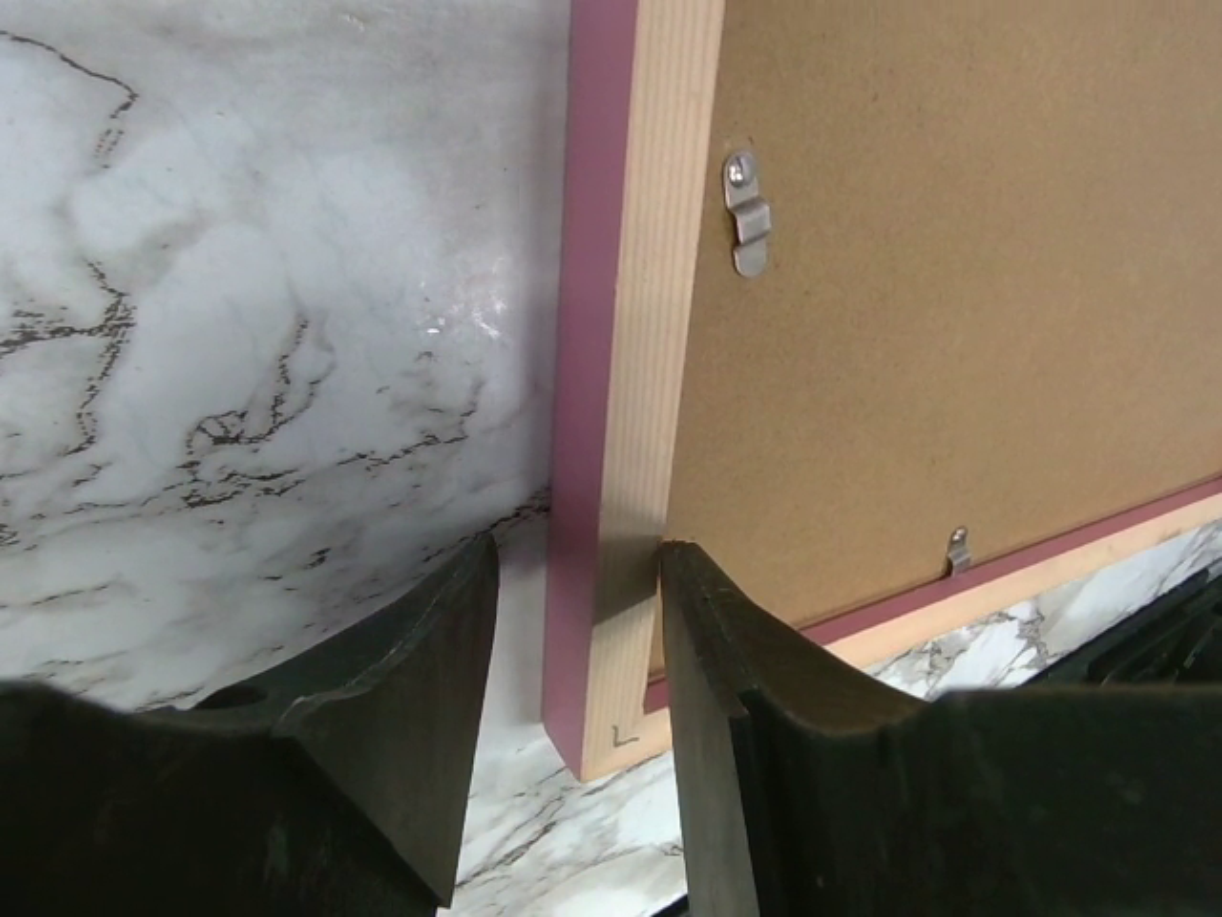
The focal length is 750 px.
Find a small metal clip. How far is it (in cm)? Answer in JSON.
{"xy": [749, 209], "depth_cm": 13.9}
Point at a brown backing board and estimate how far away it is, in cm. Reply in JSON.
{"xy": [974, 339], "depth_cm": 18.9}
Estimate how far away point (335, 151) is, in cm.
10.9
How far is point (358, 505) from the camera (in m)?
0.133
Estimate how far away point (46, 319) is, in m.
0.099
